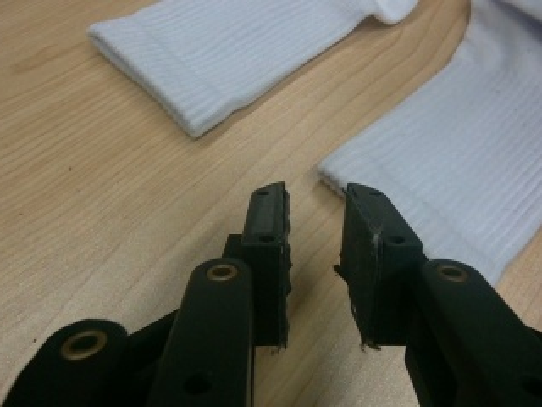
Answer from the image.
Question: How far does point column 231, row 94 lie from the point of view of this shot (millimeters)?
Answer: 151

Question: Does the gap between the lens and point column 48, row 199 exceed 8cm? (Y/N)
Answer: Y.

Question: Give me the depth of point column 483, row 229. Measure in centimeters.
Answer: 13.1

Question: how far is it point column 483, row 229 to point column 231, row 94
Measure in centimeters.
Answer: 11.0

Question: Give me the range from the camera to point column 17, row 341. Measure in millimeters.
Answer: 112

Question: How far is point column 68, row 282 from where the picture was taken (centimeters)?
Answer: 12.0

